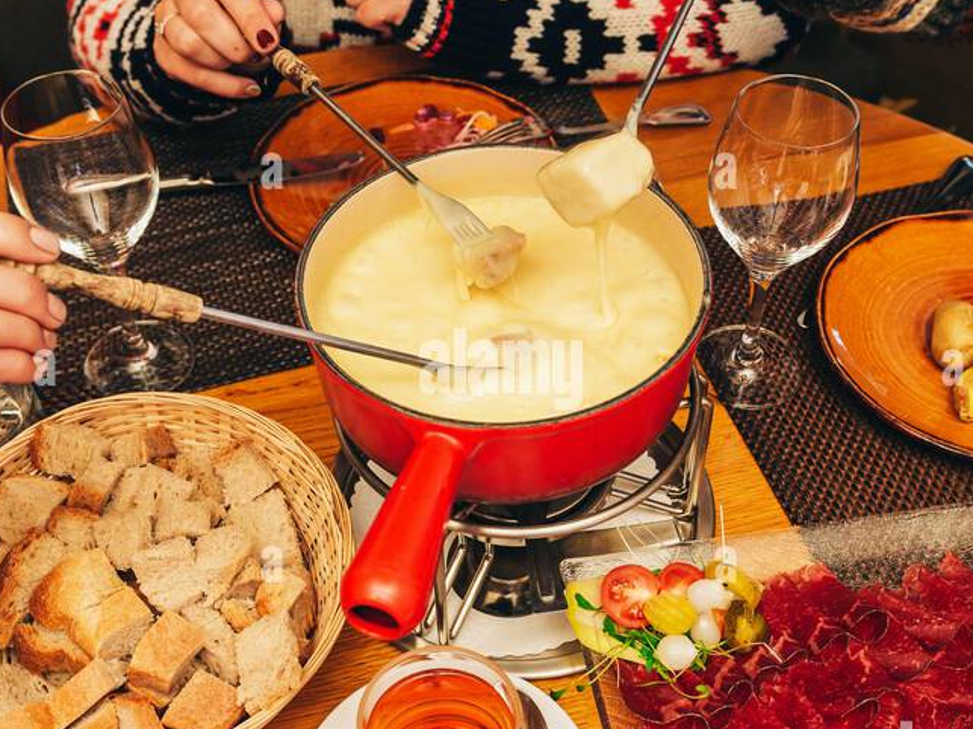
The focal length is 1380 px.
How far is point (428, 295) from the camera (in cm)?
74.6
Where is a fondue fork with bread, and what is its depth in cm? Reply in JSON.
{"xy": [198, 309], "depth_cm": 61.3}
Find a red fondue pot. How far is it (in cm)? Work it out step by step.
Pixel: (481, 445)
Edges: (363, 629), (646, 192)
Size in the image = sqrt((646 - 363)**2 + (629 - 192)**2) = 521 px
Real size ~ 22.7 cm
Depth = focal length * real size / size in the image = 1380 * 22.7 / 521 = 60.1 cm
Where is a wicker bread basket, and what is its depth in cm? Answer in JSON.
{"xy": [185, 425], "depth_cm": 76.5}
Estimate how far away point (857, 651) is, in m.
0.666
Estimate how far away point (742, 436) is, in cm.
80.7
